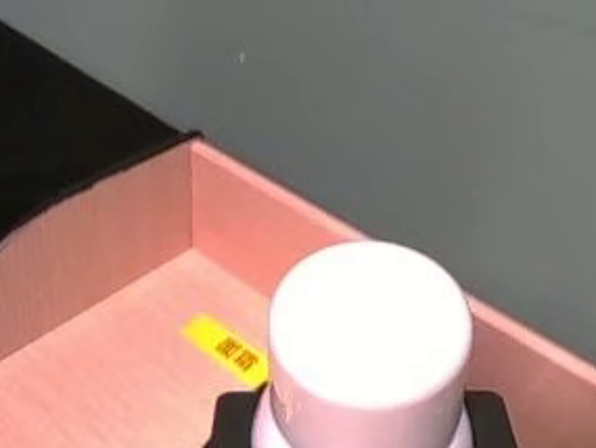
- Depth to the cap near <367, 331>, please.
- 5.2in
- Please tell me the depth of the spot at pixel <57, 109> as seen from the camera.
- 24.0in
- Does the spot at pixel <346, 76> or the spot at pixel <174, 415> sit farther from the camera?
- the spot at pixel <346, 76>
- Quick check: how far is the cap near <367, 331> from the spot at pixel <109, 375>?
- 7.6in
